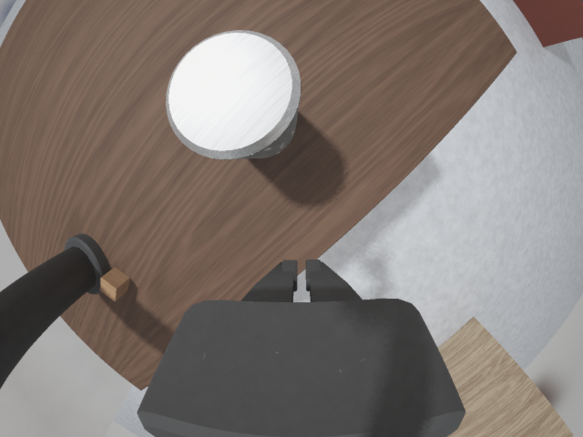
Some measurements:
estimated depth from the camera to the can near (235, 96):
9.0 centimetres.
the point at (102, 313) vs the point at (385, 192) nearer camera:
The point at (385, 192).
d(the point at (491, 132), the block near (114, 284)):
170.1 centimetres.
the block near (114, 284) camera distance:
22.3 centimetres.
